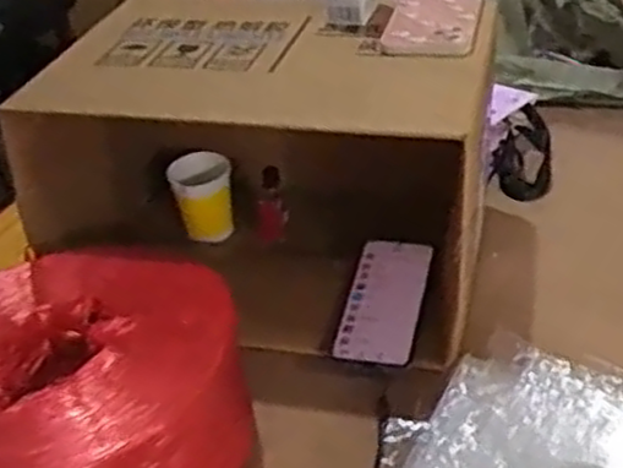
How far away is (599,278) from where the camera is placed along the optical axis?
87.3cm

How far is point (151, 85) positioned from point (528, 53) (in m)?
0.79

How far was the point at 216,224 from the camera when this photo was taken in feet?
3.10

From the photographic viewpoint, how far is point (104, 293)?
745 mm

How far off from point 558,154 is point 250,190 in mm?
389

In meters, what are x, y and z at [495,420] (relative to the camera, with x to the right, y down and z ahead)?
(0.143, 0.145, 0.676)

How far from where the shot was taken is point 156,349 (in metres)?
0.65

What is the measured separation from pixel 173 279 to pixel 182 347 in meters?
0.13

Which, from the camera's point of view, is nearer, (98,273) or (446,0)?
(98,273)

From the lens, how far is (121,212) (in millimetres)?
892

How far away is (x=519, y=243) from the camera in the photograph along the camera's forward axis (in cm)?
97.8

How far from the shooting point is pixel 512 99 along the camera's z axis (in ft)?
3.77

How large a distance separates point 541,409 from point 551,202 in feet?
1.22

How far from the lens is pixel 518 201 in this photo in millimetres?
1014

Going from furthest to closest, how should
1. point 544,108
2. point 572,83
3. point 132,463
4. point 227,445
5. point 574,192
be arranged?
point 572,83 → point 544,108 → point 574,192 → point 227,445 → point 132,463

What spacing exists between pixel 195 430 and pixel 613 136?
0.71m

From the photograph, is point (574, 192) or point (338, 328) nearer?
point (338, 328)

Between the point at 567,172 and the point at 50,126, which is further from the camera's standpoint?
the point at 567,172

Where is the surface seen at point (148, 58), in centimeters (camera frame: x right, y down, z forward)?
(-15.0, -16.2, 80.5)

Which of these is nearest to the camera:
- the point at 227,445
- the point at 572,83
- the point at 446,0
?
the point at 227,445

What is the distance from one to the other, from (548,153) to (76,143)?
60.3 cm

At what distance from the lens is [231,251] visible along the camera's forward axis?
95.9cm

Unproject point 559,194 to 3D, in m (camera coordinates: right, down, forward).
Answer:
(0.290, -0.046, 1.010)
